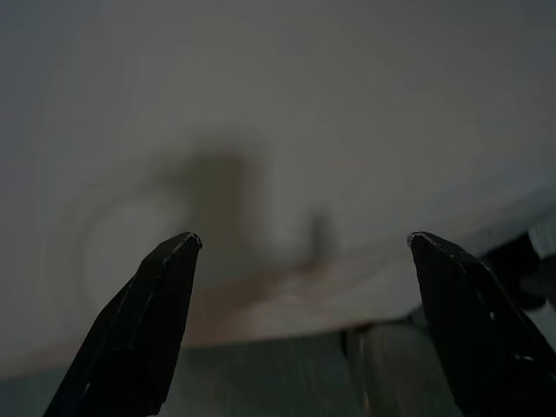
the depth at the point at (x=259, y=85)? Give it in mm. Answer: ~249 millimetres
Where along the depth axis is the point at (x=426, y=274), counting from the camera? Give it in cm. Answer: ~10.1 centimetres
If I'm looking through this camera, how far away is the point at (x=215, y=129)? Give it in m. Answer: ~0.254 metres
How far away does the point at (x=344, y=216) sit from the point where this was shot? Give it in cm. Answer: ~24.3 centimetres
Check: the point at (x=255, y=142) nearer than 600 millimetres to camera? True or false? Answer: True
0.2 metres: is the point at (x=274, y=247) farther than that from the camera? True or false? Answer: True
